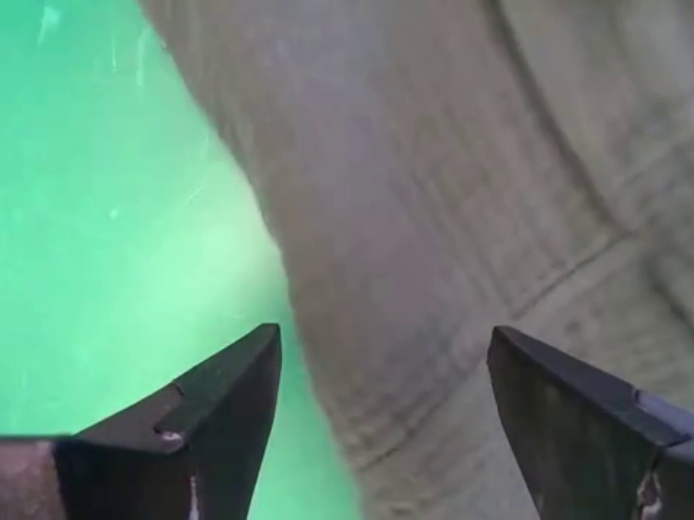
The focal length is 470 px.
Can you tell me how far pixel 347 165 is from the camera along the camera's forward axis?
5.05 inches

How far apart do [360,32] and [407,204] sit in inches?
1.89

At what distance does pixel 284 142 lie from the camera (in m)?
0.131

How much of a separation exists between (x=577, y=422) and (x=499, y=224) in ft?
0.202

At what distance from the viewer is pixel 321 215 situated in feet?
0.424

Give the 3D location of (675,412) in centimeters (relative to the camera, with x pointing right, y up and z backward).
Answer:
(4.6, -2.1, -6.7)

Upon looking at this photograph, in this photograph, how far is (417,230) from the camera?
126mm

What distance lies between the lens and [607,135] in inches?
4.75

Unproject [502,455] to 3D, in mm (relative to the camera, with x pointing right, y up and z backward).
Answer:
(39, -49, -117)

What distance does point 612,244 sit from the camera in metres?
0.122

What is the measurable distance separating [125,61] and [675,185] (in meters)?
0.155

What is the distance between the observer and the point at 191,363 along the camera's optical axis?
13.6cm

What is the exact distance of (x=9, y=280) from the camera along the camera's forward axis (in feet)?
0.445

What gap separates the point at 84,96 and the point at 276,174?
2.57 inches

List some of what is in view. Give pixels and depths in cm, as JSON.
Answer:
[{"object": "green mat", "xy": [22, 204], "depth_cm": 13.7}]
